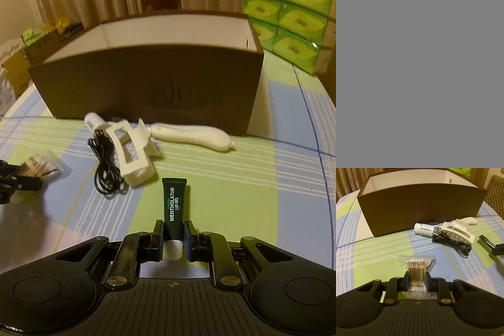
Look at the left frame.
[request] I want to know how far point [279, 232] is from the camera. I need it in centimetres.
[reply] 15.9 cm
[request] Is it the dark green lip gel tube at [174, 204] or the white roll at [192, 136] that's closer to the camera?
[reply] The dark green lip gel tube
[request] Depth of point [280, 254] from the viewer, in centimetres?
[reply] 6.6 cm
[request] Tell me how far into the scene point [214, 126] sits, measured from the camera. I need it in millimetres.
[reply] 235 mm
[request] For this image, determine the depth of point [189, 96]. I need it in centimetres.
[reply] 20.8 cm
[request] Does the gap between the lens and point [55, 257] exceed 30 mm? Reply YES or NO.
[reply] YES
